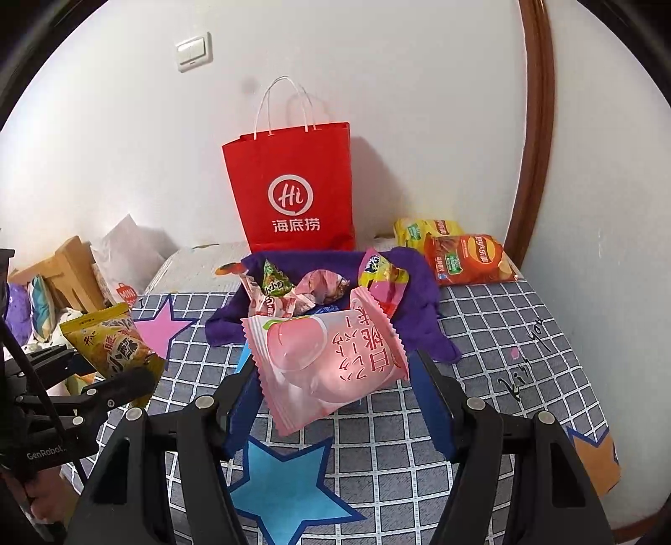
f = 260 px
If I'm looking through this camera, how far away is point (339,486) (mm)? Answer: about 222 mm
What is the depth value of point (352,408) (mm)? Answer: about 301 mm
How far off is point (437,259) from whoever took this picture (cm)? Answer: about 46.0 cm
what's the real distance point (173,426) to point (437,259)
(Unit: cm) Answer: about 47.2 cm
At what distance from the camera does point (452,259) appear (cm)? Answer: about 45.9 cm
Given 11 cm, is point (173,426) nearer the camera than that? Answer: yes
